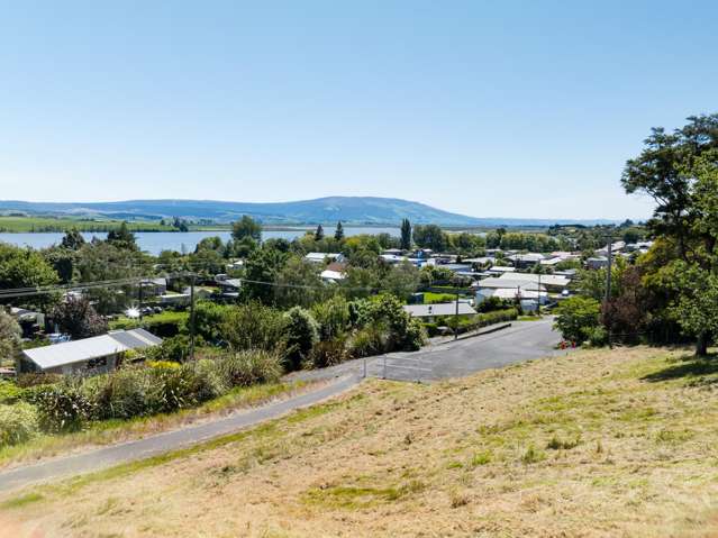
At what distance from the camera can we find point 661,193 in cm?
2217

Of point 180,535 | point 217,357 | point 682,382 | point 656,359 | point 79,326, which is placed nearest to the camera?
point 180,535

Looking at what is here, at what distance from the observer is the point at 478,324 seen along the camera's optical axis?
46.9 metres

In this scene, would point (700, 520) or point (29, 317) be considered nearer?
point (700, 520)

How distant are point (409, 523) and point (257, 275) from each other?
46.9m

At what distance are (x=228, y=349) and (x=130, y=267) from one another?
135ft

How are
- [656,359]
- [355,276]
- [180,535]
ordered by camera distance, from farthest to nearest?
[355,276] → [656,359] → [180,535]

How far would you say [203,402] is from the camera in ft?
74.5

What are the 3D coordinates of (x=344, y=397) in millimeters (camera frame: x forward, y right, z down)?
(22625, -644, 5648)

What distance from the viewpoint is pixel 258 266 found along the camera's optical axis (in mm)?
53406

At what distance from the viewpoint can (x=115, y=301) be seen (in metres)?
57.9

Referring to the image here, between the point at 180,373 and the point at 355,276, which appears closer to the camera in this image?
the point at 180,373

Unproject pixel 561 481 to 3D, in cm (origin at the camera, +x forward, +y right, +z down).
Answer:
(844, 333, 349)

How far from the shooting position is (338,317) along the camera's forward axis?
3772 cm

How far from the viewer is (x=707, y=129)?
2120 centimetres

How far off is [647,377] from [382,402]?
31.4ft

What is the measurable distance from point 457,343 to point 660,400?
23.5m

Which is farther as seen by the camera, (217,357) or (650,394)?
(217,357)

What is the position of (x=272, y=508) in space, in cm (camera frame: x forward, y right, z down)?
(994, -168, 463)

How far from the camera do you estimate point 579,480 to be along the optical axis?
8359 millimetres

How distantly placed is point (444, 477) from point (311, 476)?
3.46 metres

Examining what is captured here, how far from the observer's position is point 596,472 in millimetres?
8719

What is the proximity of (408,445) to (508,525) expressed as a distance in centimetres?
676
